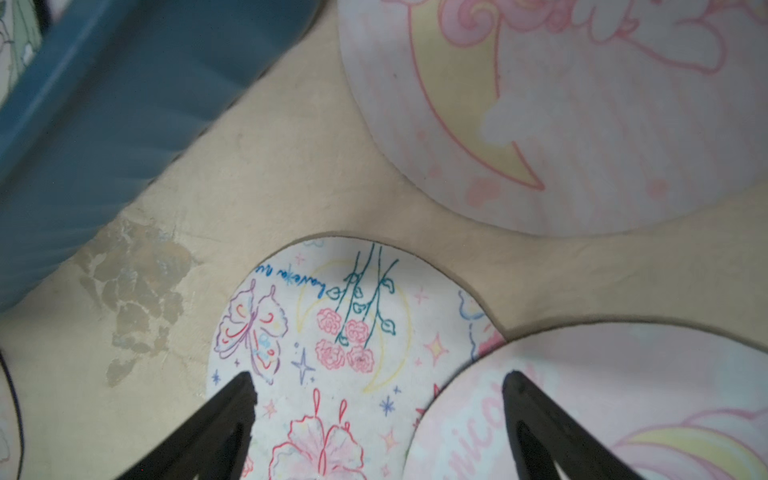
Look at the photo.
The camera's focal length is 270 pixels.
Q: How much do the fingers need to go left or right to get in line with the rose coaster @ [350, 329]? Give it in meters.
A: 0.015 m left.
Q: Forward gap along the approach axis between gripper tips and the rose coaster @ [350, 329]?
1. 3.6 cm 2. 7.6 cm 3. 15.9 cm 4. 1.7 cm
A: 1
